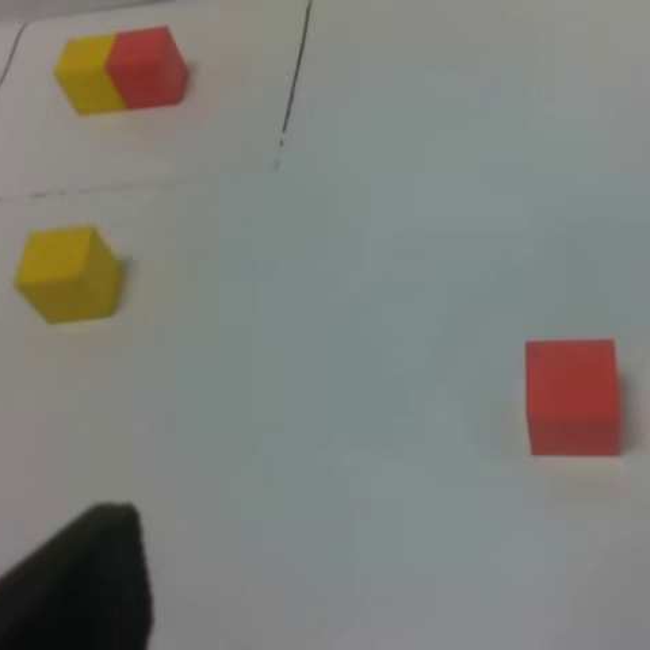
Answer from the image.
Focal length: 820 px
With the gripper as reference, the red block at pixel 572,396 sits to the right.
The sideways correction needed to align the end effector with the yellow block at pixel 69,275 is 17 centimeters to the left.
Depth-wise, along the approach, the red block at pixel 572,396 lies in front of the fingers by 22 centimeters.
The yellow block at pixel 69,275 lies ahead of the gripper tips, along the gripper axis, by 34 centimeters.
